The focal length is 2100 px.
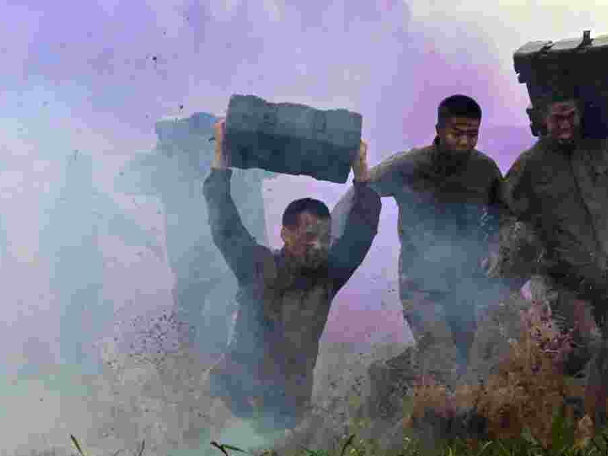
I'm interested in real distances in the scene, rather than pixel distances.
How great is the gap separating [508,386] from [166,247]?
31.2 ft

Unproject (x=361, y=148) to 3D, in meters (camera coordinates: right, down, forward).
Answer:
(0.37, -0.51, 13.44)

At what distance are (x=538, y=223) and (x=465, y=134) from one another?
1616 mm

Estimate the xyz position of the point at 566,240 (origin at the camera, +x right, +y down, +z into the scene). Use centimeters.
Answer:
(189, 9, 1508)

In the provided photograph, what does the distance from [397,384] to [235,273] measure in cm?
139

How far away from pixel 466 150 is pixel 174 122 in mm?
7593

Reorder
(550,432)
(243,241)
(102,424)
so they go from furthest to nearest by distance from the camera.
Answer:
(102,424)
(243,241)
(550,432)

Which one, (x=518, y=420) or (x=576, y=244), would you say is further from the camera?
(x=576, y=244)

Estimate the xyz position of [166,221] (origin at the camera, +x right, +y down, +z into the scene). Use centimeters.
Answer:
(-145, -7, 2224)

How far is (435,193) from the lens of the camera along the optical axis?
14307 millimetres

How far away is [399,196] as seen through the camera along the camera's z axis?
14.5 meters

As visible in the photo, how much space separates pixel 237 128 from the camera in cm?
1290

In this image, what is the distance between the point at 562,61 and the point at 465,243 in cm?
158

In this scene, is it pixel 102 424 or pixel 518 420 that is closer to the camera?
pixel 518 420

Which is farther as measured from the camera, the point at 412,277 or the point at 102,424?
the point at 102,424

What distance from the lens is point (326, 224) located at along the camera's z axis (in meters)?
13.4

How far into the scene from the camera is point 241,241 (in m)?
13.5

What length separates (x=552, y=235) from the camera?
15153 millimetres

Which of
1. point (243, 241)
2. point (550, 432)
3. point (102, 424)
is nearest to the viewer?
point (550, 432)

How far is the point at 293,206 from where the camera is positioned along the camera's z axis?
13438mm

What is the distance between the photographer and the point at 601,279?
15.0m

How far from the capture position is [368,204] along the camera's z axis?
45.0ft

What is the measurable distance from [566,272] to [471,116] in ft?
5.93
